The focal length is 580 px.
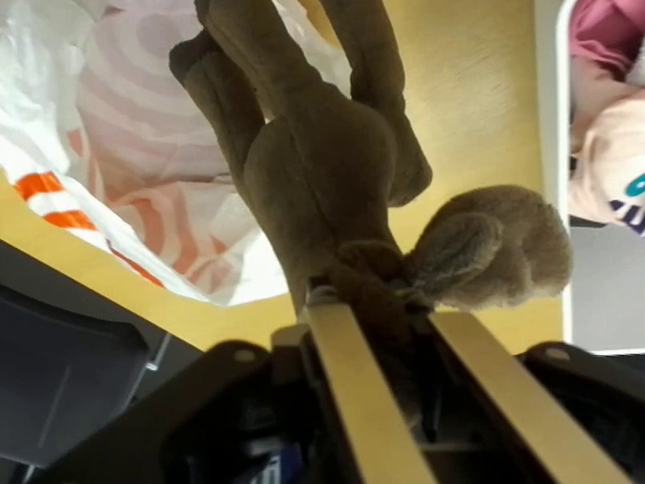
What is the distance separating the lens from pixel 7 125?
19.69 inches

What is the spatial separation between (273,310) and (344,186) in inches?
27.35

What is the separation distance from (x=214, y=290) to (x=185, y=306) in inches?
15.07

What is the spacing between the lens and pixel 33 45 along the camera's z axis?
36.0 centimetres

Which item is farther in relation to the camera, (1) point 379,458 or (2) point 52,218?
(2) point 52,218

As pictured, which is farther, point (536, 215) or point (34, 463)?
point (34, 463)

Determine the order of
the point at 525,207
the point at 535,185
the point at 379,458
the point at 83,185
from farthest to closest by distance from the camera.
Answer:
the point at 535,185
the point at 83,185
the point at 525,207
the point at 379,458

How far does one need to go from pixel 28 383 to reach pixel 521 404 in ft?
3.50

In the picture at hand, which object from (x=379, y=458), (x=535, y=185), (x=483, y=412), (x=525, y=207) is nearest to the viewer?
(x=379, y=458)

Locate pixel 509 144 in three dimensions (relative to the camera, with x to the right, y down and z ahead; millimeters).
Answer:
(181, -95, 588)

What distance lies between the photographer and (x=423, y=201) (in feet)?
2.15

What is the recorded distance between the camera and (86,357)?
1.05 m

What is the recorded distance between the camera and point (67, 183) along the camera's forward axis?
1.400ft

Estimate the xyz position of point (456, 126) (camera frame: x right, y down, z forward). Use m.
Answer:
(0.128, -0.112, 0.575)

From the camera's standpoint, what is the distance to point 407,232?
2.284 feet

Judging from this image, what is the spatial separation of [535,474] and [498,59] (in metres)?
0.48

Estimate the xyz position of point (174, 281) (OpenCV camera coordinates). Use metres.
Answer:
(-0.132, 0.035, 0.501)

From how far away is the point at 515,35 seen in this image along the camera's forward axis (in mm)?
500

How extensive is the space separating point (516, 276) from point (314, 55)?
317 mm

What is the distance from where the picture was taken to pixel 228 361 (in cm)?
11.3

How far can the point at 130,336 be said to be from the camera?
1.08 meters

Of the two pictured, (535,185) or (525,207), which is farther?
(535,185)

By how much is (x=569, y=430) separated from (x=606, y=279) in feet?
1.84
